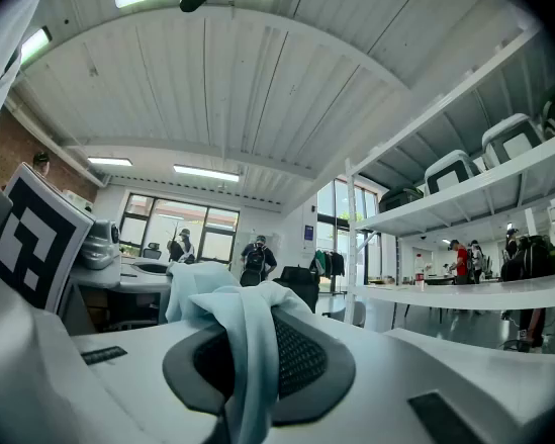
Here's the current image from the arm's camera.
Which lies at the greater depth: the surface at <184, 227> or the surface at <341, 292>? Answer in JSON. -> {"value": "surface at <341, 292>"}
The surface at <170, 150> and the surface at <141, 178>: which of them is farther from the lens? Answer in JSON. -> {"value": "surface at <141, 178>"}
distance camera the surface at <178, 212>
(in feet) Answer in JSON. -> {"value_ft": 12.2}
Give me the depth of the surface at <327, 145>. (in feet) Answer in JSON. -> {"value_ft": 7.0}
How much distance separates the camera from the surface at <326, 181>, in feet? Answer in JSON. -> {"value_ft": 8.5}
